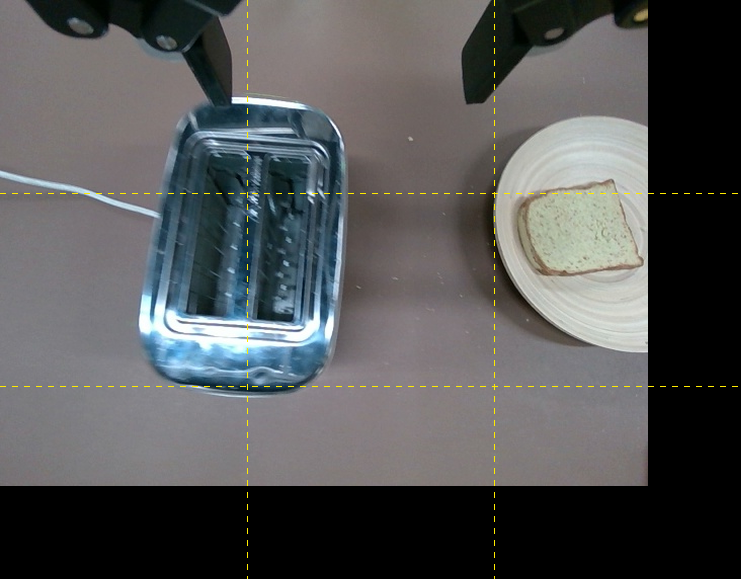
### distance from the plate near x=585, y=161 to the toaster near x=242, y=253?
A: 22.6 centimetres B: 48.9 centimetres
B

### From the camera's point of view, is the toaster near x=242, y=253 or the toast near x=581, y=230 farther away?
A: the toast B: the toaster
A

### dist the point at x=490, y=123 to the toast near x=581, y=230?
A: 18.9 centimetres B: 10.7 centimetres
A

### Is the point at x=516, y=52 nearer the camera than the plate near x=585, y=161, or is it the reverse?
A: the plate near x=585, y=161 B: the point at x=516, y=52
B

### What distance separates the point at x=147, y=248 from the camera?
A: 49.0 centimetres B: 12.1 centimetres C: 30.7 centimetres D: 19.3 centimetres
A

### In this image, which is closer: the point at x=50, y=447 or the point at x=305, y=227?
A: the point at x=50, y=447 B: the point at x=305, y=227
B

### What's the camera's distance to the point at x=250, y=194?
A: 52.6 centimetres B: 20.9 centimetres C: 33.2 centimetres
C

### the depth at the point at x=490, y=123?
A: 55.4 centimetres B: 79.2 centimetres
A

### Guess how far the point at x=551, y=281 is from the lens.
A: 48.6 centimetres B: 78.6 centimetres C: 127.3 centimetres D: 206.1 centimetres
A

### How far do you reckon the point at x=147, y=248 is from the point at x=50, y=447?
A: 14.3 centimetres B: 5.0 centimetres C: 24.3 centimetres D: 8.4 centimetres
C

